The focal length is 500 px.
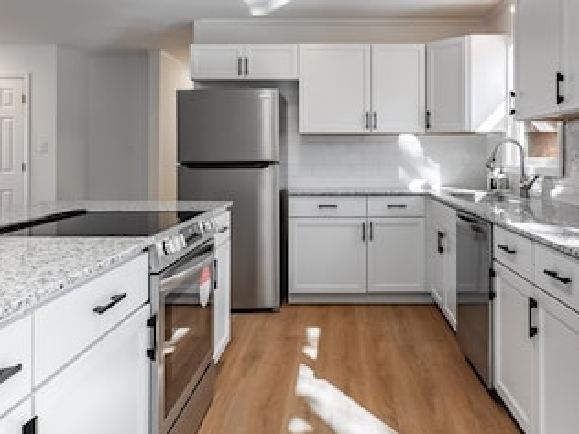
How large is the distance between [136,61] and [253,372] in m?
4.85

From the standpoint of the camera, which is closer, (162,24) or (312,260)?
(312,260)

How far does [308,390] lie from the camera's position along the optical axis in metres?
2.56

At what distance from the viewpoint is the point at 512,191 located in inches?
140

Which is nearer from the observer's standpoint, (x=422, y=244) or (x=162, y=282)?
(x=162, y=282)

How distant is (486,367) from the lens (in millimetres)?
2345

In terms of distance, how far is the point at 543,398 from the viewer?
174cm

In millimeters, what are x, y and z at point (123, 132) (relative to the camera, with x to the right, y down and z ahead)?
(-2053, -1093, 6541)

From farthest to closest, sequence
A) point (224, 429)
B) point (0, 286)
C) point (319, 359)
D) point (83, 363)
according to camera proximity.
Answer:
1. point (319, 359)
2. point (224, 429)
3. point (83, 363)
4. point (0, 286)

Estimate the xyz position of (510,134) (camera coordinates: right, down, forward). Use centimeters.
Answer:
(172, -64, 369)

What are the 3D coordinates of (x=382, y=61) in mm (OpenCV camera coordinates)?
(777, -1292, 3996)

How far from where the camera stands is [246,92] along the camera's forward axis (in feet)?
12.5

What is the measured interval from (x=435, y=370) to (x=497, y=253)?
88cm

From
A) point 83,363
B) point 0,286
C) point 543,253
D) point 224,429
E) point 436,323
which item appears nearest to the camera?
point 0,286

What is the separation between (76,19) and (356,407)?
4188 mm

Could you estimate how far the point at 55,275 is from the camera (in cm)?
118

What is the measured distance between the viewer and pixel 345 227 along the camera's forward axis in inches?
157

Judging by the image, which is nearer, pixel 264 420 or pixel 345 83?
pixel 264 420

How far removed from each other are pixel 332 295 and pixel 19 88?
4345 mm

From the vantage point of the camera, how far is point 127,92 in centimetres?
646

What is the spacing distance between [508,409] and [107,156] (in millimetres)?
5686

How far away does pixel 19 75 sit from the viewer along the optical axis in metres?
5.86

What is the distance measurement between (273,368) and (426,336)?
3.42 feet
